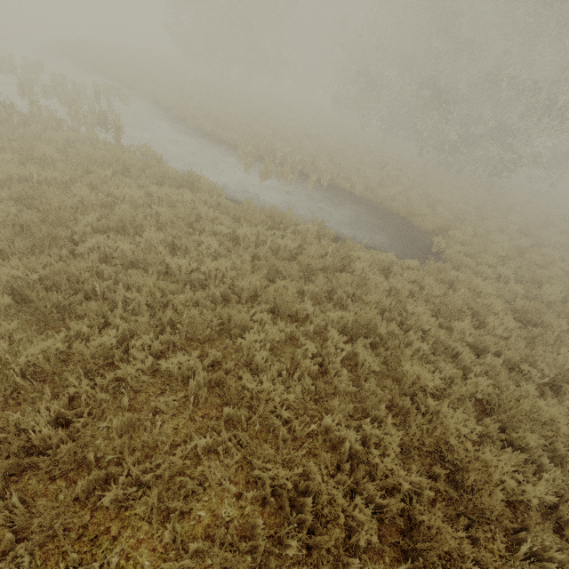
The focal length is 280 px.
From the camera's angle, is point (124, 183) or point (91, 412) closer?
point (91, 412)

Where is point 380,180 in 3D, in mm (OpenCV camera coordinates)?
(5030, -5401, 14836)

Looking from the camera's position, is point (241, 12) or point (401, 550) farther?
point (241, 12)

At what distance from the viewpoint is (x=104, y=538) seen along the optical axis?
2.75m

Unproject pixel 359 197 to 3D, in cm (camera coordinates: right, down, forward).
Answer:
(340, -393, 1289)

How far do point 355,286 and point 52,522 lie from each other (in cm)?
573

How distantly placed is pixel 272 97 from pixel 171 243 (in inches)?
1217

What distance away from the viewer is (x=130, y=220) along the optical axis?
6066 mm

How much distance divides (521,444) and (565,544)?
3.93 ft

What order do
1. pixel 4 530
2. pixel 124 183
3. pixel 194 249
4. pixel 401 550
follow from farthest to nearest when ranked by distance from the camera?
pixel 124 183, pixel 194 249, pixel 401 550, pixel 4 530

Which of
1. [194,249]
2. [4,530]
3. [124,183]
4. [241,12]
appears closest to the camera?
[4,530]

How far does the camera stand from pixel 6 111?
9086 millimetres

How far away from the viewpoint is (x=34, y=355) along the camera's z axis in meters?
3.50

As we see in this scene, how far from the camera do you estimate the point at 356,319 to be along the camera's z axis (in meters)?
5.70

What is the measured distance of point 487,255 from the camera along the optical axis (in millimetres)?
9852

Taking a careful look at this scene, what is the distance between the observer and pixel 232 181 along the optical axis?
35.6ft

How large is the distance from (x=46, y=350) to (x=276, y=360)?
10.3 feet

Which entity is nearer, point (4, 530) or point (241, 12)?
point (4, 530)

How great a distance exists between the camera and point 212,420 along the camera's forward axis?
12.5 ft

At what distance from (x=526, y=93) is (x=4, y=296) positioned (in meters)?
22.2
